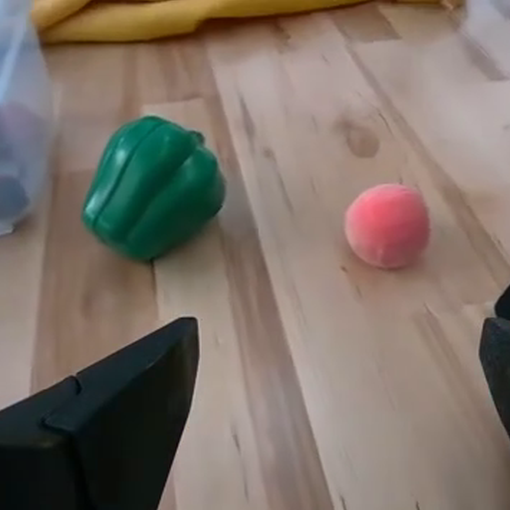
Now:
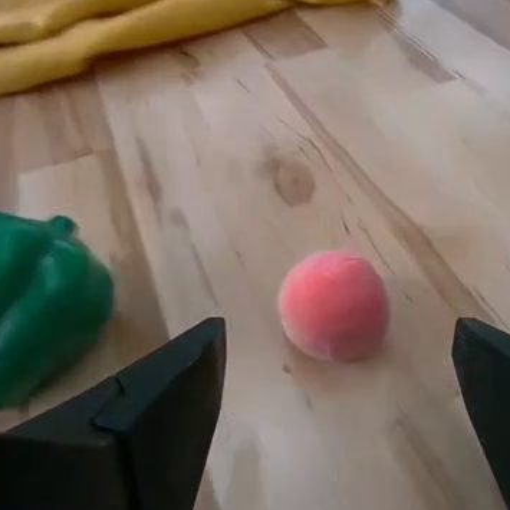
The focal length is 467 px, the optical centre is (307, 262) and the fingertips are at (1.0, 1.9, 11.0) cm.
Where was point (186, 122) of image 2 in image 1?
[277, 83]
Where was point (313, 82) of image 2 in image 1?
[386, 65]
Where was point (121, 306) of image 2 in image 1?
[221, 210]
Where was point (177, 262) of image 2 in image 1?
[265, 184]
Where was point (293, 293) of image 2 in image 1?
[359, 210]
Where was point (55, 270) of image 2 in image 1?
[193, 169]
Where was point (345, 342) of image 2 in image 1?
[392, 253]
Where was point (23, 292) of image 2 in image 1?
[171, 181]
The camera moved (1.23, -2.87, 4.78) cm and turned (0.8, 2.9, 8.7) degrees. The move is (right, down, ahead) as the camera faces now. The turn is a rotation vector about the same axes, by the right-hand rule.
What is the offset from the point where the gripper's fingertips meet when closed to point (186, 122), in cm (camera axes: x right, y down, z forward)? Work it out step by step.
In image 1: (277, 83)
Lens distortion: small
With the camera's turn undone = (277, 83) rotated by (-0.8, -2.9, -8.7) degrees = (227, 98)
Parallax in x = 227 − 186 = 41 px
Pixels from centre = 227 − 307 = -80 px
Depth = (focal length × move right − pixels from centre × move ahead) / parallax = (467 × 1.23 − (-80) × 4.78) / 41 = (574.41 − (-382.4)) / 41 = 956.81 / 41 = 23.3 cm
Right of the camera = (x − centre x) × depth / focal length = (186 − 307) × 23.3 / 467 = -6.0 cm
Down from the camera = (y − centre y) × depth / focal length = (122 − 262) × 23.3 / 467 = -7.0 cm
Offset = (right, down, depth) − fingertips = (-6.0, -7.0, 23.3) − (1.0, 1.9, 11.0) = (-7.0, -8.9, 12.3) cm
Between the fingers? no
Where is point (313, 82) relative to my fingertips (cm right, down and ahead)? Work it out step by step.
In image 1: (386, 65)
Lens distortion: small
With the camera's turn undone = (386, 65) rotated by (-0.8, -2.9, -8.7) degrees = (332, 66)
Parallax in x = 332 − 313 = 19 px
Pixels from centre = 332 − 307 = 25 px
Depth = (focal length × move right − pixels from centre × move ahead) / parallax = (467 × 1.23 − 25 × 4.78) / 19 = (574.41 − 119.5) / 19 = 454.91 / 19 = 23.9 cm
Right of the camera = (x − centre x) × depth / focal length = (313 − 307) × 23.9 / 467 = 0.3 cm
Down from the camera = (y − centre y) × depth / focal length = (82 − 262) × 23.9 / 467 = -9.2 cm
Offset = (right, down, depth) − fingertips = (0.3, -9.2, 23.9) − (1.0, 1.9, 11.0) = (-0.7, -11.1, 12.9) cm
Between the fingers? no
